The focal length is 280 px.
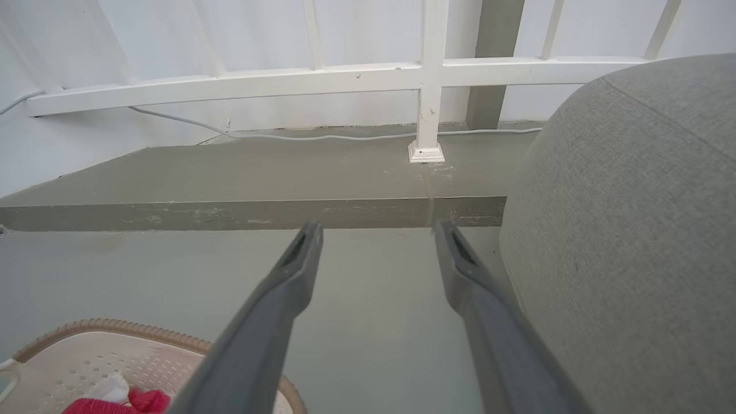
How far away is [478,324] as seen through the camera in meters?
0.070

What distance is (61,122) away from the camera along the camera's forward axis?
0.606m

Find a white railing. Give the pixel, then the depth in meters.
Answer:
[432, 80], 0.496 meters

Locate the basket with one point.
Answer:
(115, 356)

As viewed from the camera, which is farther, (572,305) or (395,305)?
(395,305)

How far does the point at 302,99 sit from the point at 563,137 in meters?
0.682

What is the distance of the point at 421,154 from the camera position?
582 millimetres

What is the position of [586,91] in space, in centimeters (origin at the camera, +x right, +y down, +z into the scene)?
(18.6, -9.8, 23.4)

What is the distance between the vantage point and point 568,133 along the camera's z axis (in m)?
0.232

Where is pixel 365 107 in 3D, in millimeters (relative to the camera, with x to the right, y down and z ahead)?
(-4, -272, 774)

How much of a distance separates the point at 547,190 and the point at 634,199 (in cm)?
8.8

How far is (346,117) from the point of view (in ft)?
2.600

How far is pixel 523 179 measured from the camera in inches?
11.77

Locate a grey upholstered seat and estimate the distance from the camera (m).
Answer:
(632, 229), 0.157 m

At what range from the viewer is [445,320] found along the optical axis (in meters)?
0.394

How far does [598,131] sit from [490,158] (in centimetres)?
39.2

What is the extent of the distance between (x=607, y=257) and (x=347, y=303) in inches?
13.07

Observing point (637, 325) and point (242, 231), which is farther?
point (242, 231)

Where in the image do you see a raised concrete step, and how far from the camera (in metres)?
[253,212], 0.535 metres

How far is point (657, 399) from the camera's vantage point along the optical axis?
5.08 inches

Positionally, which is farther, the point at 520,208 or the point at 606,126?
the point at 520,208
